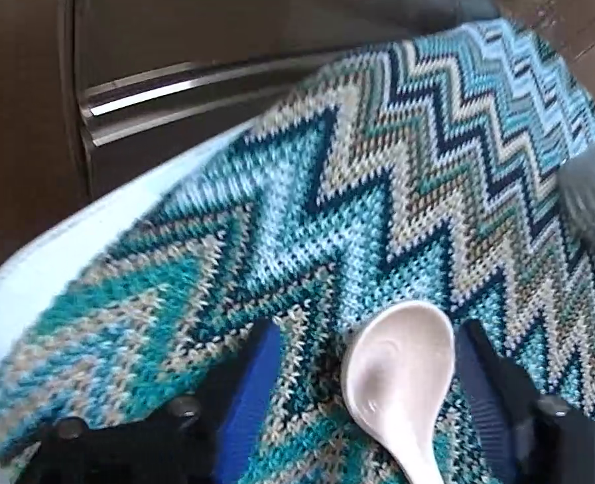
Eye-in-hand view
The scene depth at pixel (279, 88) is 26.0 centimeters.
Pixel (159, 396) is at a depth of 11.8 centimeters.
Pixel (294, 461) is at a depth of 12.5 centimeters.
Seen from the camera, pixel (419, 423) lies at a depth of 13.8 centimeters.
Measured from the camera, the farther of pixel (395, 332) and pixel (142, 61) is pixel (142, 61).
